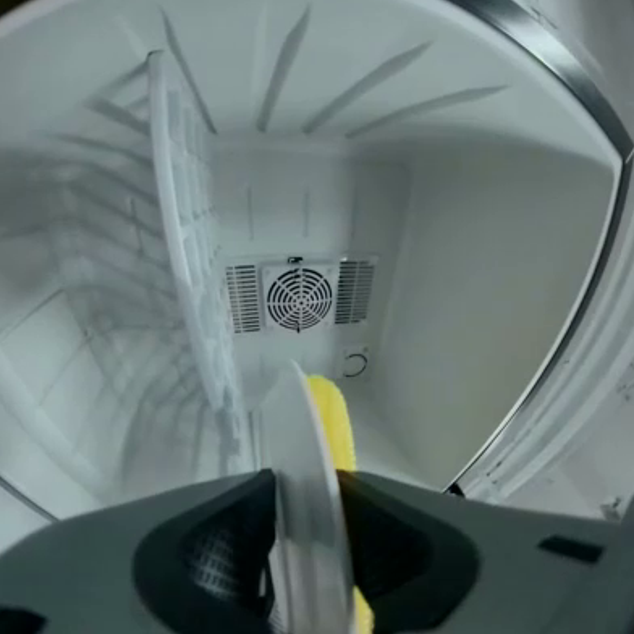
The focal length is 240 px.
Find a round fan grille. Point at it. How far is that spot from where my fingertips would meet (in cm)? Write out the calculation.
Where the fingertips would meet: at (327, 465), depth ≈ 11.0 cm
Round fan grille: at (301, 293), depth ≈ 28.1 cm
Forward = object depth - fingertip depth = 28.1 - 11.0 = 17.1 cm
Right of the fingertips ≈ -1.8 cm
Down from the fingertips ≈ -12.5 cm
Distance = sqrt(forward^2 + right^2 + down^2) = sqrt(17.1^2 + (-1.8)^2 + (-12.5)^2) = 21.3 cm
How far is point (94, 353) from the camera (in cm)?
22.6
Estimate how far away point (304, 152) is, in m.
0.199
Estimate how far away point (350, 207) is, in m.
0.242
